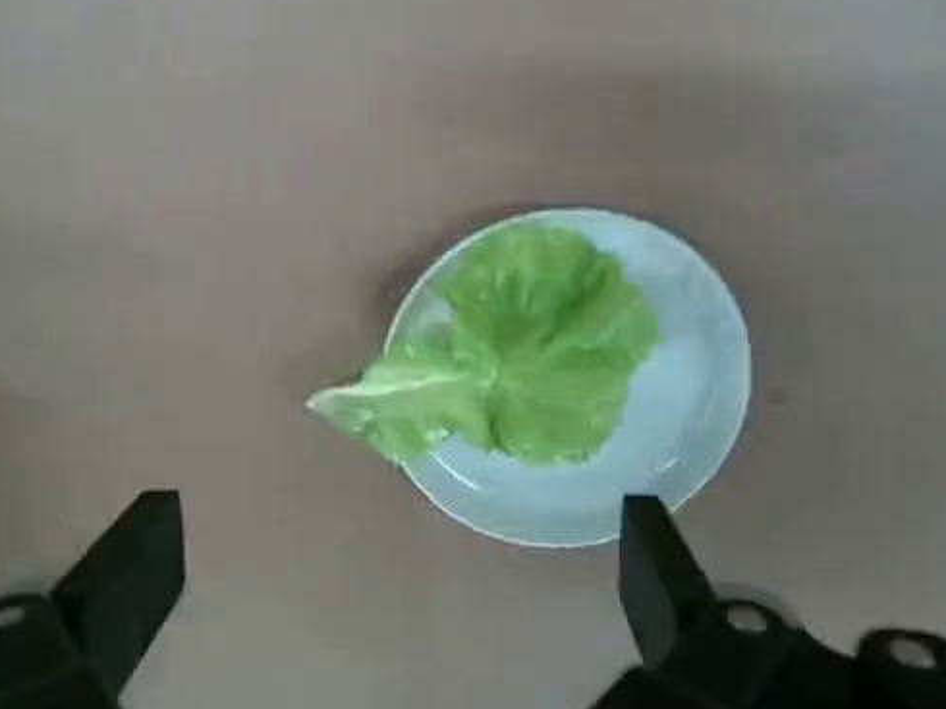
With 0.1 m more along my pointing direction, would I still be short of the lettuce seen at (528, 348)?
yes
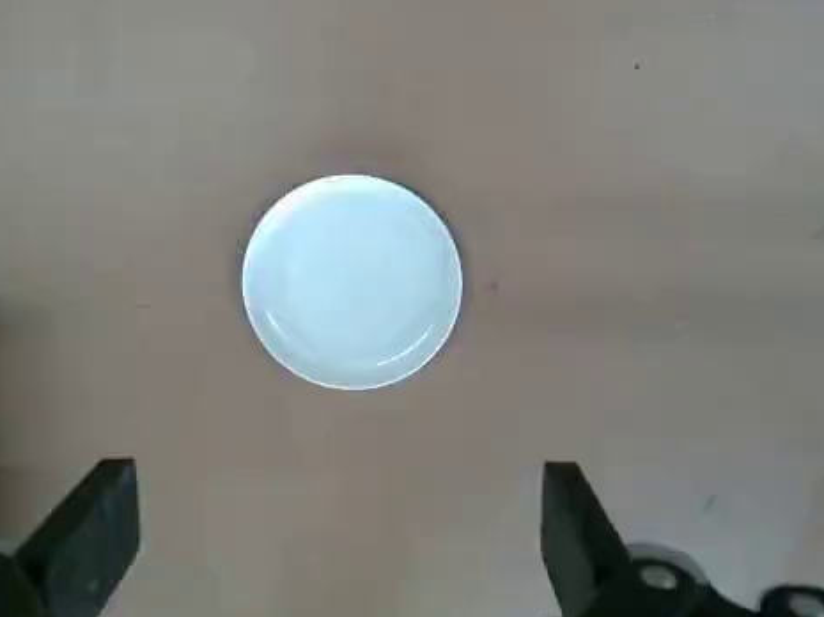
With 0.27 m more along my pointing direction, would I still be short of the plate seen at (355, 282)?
yes
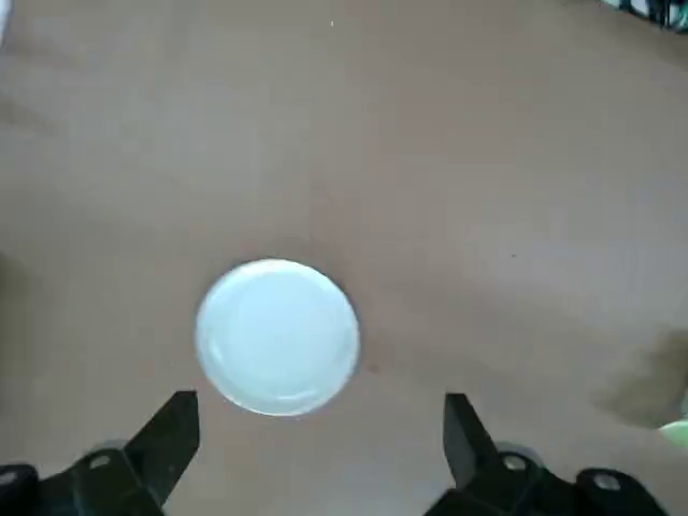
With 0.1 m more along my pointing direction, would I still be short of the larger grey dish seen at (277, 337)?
yes
